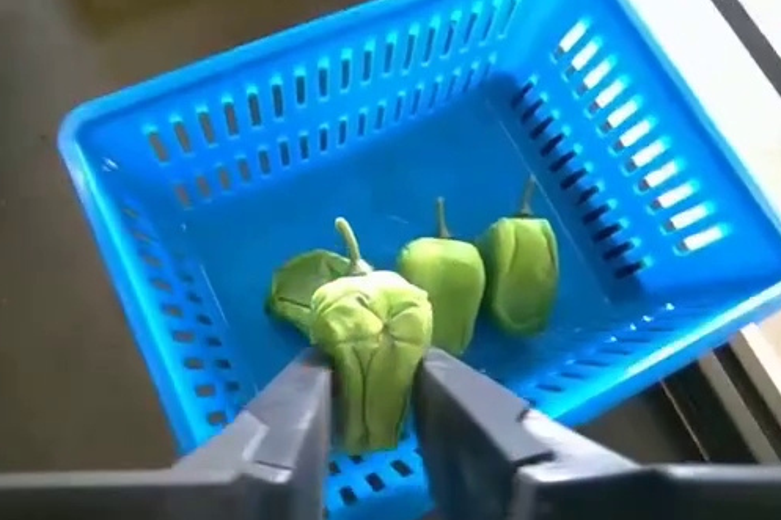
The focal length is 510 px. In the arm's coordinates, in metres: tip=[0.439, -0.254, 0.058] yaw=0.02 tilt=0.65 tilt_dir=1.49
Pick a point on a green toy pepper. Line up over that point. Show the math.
Green toy pepper: at (368, 335)
Going straight down, the gripper lands at: (382, 366)
Offset right in the picture: about -0.005 m
Offset up in the picture: about 0.004 m
Picture right, in the arm's axes = (cos(yaw), sin(yaw)) = (cos(0.02), sin(0.02)) = (1.000, 0.020)
Picture up, in the arm's axes = (-sin(yaw), cos(yaw)) = (-0.020, 1.000)
Move = offset right * picture right + offset up * picture up = -0.005 * (1.000, 0.020) + 0.004 * (-0.020, 1.000) = (-0.005, 0.004) m
Goal = tip + move = (0.439, -0.254) + (-0.005, 0.004) = (0.434, -0.250) m
Length of the move = sqrt((-0.005)^2 + 0.004^2) = 0.006 m
Already lined up (within 0.02 m)? 0.006 < 0.02, so yes
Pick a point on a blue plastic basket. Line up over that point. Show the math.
Blue plastic basket: at (197, 168)
Going straight down, the gripper lands at: (382, 366)
Offset right in the picture: about -0.049 m
Offset up in the picture: about 0.061 m
Picture right, in the arm's axes = (cos(yaw), sin(yaw)) = (cos(0.02), sin(0.02)) = (1.000, 0.020)
Picture up, in the arm's axes = (-sin(yaw), cos(yaw)) = (-0.020, 1.000)
Move = offset right * picture right + offset up * picture up = -0.049 * (1.000, 0.020) + 0.061 * (-0.020, 1.000) = (-0.050, 0.060) m
Goal = tip + move = (0.439, -0.254) + (-0.050, 0.060) = (0.389, -0.194) m
Length of the move = sqrt((-0.050)^2 + 0.060^2) = 0.078 m
Already lined up (within 0.02 m)? 0.078 >= 0.02, so no
